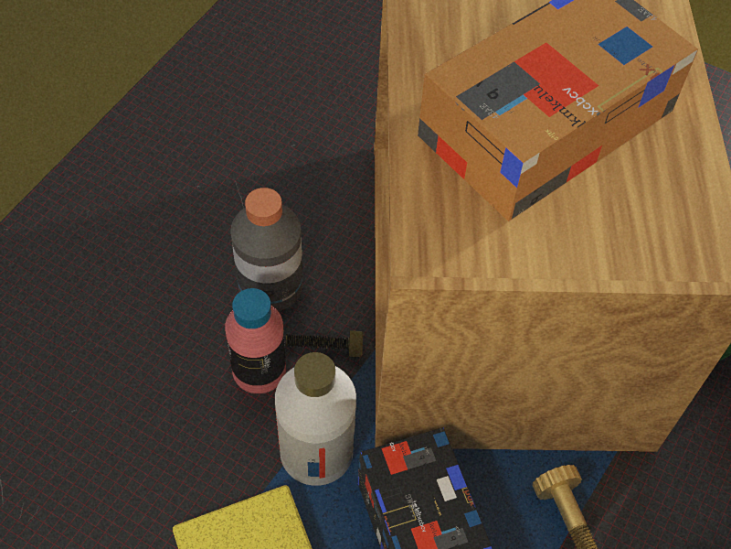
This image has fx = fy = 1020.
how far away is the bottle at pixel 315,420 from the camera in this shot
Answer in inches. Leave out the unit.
29.6
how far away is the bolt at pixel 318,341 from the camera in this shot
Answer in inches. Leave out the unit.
35.4
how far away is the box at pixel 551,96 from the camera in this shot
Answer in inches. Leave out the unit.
26.0
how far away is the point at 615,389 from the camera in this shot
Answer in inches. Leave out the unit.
30.3
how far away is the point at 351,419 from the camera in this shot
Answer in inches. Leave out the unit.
30.4
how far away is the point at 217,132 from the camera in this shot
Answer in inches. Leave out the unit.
41.2
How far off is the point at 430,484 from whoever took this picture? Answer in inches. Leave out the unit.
30.4
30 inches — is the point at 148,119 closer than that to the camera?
No.
